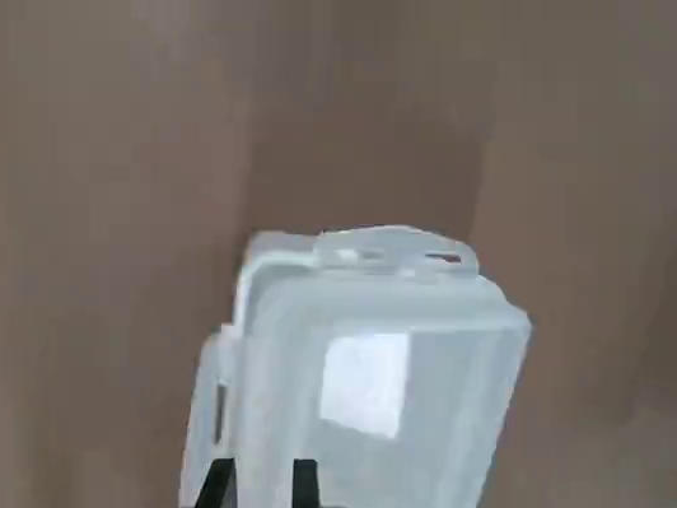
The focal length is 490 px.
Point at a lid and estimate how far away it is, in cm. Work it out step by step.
Position in the image: (367, 359)
Edge pixels: (198, 380), (486, 468)
Span in pixels = √((486 - 198)² + (468 - 380)²) = 301 px
Physical span ≈ 22.0 cm
Distance from the camera = focal length × physical span / span in pixels = 490 × 22.0 / 301 = 35.8 cm
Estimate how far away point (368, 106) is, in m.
0.335
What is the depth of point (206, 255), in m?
0.355
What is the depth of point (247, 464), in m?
0.251
